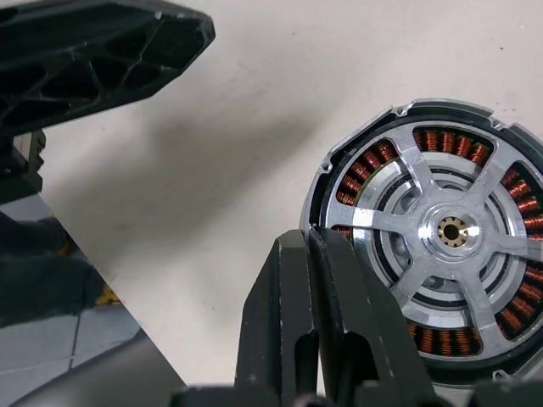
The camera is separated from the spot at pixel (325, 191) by 0.107 m.
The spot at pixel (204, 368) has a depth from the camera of 0.149 m.
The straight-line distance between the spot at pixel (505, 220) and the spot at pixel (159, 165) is 0.161 m.
